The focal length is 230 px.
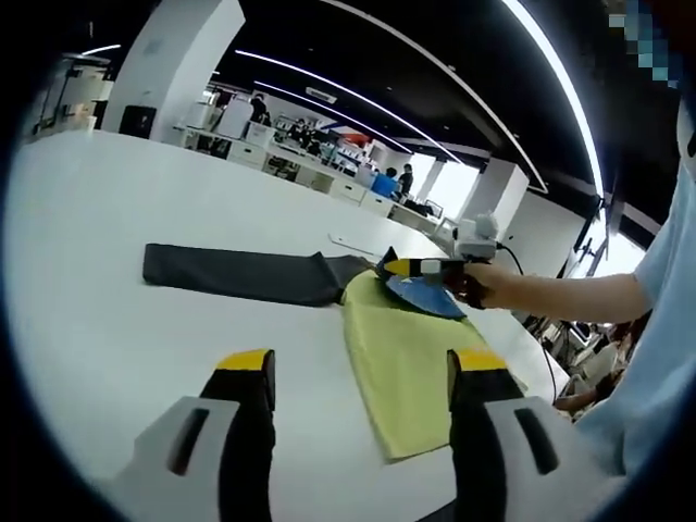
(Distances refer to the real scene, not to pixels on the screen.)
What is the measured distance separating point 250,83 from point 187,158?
6199 millimetres

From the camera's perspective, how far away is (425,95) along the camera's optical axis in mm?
3166

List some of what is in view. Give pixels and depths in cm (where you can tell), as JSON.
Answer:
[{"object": "dark grey flat sheet", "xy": [239, 272], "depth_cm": 30.3}, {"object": "white table", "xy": [98, 315]}, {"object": "garment", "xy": [420, 294], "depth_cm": 52.0}]

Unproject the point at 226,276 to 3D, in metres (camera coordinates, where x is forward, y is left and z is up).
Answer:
(0.280, 0.183, -0.030)

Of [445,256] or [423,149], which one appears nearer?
[445,256]

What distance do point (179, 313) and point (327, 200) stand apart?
88.8 cm

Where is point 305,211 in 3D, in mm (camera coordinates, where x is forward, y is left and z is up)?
(715, 173, 141)

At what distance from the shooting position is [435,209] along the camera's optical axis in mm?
4707

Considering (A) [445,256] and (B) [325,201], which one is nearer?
(B) [325,201]

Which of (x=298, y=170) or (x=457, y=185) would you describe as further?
(x=457, y=185)

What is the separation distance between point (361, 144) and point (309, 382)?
6.036 m

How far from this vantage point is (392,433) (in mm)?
179

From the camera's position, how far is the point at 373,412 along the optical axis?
19.8cm

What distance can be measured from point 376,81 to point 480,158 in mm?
3097

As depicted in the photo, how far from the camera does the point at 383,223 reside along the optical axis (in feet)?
3.699

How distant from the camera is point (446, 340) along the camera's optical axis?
38.7 cm

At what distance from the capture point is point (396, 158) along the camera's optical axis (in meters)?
5.675

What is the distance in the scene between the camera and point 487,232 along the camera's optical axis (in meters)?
0.317
